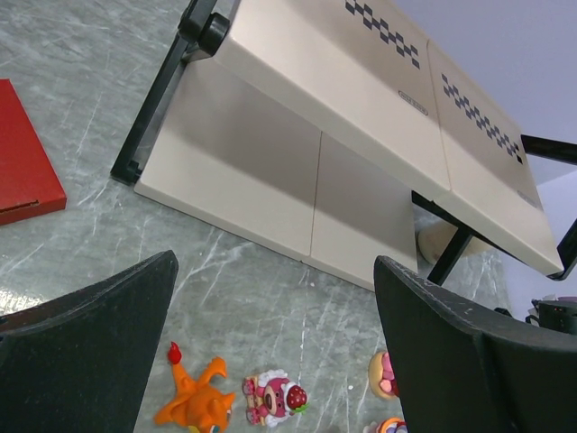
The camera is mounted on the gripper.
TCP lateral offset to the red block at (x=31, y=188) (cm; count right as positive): -22
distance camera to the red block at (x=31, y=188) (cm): 31
